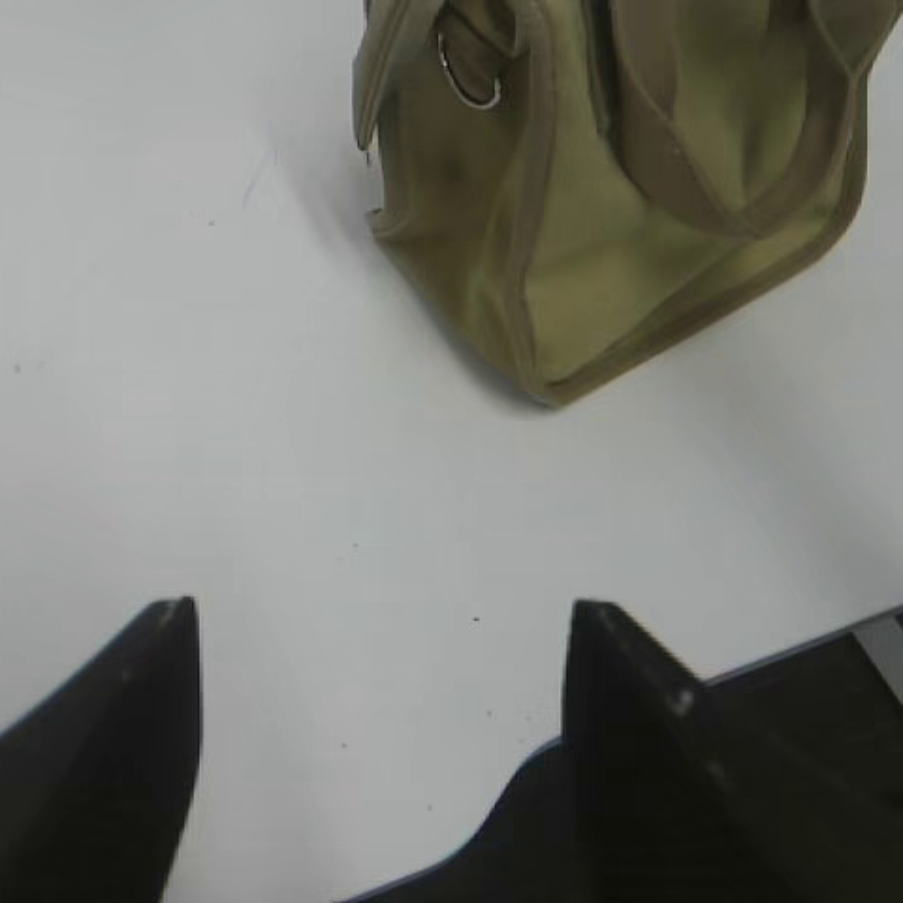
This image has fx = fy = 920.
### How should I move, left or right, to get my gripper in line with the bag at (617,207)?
right

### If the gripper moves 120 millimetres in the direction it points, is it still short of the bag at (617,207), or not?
yes

